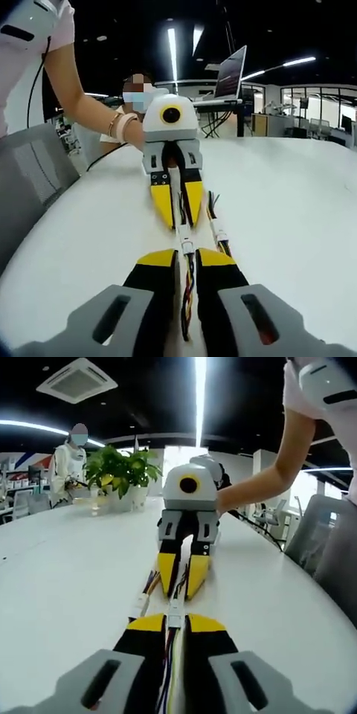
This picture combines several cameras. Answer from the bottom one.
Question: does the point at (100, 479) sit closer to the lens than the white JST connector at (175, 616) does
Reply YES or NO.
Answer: NO

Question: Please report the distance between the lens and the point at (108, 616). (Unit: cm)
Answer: 12.5

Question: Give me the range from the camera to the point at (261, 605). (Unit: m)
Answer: 0.149

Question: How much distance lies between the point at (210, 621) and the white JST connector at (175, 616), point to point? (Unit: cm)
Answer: 3.8

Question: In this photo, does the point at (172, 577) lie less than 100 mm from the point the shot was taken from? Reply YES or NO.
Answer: NO

